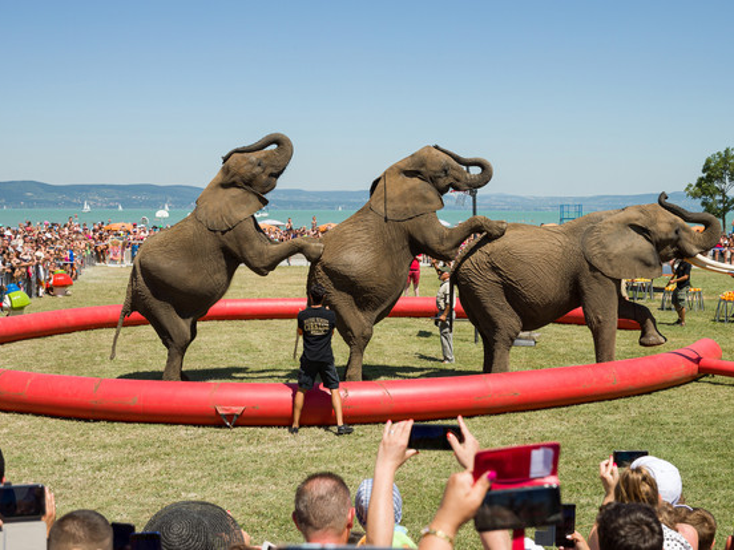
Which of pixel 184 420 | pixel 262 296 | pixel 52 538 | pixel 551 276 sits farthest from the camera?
pixel 262 296

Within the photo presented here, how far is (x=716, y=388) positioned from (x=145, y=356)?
31.7ft

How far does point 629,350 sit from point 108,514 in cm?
1112

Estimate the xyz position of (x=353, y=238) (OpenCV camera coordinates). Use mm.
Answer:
(-194, -511, 11020)

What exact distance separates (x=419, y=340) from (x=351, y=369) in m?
5.50

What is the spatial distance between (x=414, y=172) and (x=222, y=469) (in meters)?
5.33

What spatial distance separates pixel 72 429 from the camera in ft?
30.6

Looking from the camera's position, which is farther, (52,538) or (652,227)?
(652,227)

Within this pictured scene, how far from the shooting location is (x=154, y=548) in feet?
11.4

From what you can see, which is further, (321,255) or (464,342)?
(464,342)

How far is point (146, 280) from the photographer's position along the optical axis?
1107 cm

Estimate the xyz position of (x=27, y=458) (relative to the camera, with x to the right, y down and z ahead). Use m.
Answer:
(-3.52, 1.91, 8.23)

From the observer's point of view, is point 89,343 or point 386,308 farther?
point 89,343

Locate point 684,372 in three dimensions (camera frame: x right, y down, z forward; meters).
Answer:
(4.59, 1.41, 11.35)

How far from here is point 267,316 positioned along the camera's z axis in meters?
18.6

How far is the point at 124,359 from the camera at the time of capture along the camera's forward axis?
46.6ft

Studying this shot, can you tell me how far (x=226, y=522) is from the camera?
417 cm

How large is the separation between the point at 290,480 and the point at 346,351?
25.9 feet

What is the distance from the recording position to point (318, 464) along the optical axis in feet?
26.4

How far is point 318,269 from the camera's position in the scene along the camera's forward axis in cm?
1104

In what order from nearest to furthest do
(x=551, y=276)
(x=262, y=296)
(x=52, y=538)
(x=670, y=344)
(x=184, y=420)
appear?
(x=52, y=538) → (x=184, y=420) → (x=551, y=276) → (x=670, y=344) → (x=262, y=296)

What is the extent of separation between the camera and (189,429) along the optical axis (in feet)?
30.5

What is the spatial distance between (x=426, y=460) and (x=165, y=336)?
187 inches
